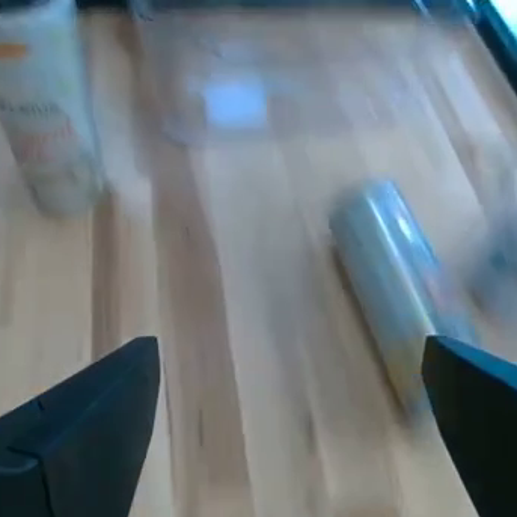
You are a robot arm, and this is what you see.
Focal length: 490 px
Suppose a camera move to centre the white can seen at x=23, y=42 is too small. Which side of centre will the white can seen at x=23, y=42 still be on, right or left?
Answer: Left
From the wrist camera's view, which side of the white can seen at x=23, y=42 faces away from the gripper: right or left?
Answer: Left
